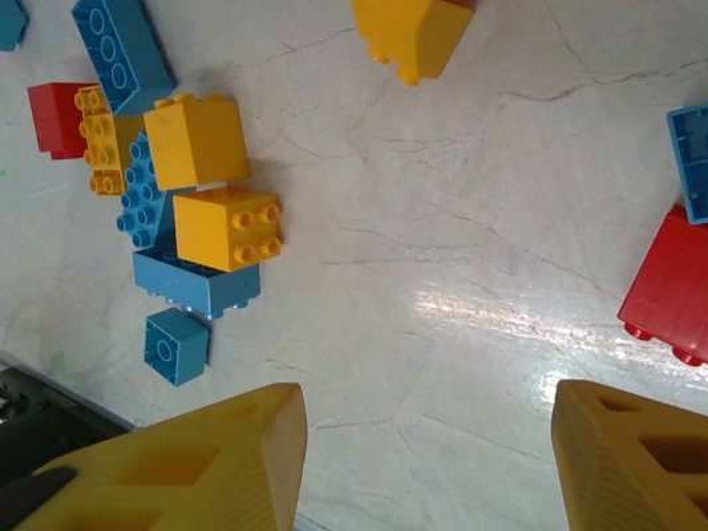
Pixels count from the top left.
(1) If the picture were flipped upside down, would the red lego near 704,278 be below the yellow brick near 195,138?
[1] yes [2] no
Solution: [2] no
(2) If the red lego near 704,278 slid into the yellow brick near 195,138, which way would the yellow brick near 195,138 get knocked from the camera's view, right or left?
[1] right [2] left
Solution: [2] left
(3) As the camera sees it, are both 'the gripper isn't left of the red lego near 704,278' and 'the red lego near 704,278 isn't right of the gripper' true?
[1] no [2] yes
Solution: [1] no
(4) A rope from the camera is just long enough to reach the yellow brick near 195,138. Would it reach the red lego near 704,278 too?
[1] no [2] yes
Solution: [2] yes
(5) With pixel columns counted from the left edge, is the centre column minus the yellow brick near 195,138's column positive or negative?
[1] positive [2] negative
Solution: [1] positive
